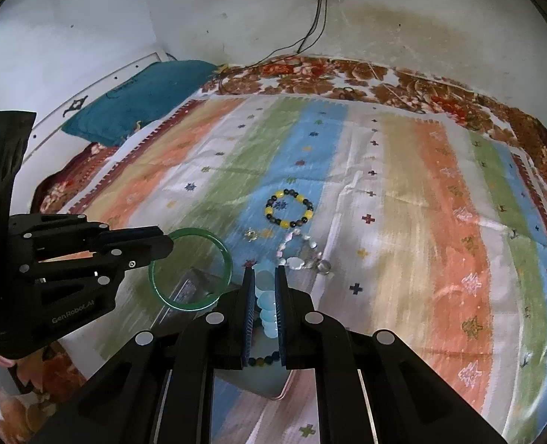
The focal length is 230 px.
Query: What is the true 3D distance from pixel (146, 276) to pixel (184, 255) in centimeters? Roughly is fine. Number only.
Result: 7
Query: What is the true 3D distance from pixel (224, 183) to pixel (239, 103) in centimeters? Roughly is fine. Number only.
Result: 41
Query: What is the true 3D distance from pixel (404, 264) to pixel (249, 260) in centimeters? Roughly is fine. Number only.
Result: 22
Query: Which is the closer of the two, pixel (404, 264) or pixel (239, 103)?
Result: pixel (404, 264)
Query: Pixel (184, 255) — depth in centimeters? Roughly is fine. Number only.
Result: 32
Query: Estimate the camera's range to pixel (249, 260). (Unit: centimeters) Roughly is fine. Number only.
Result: 31
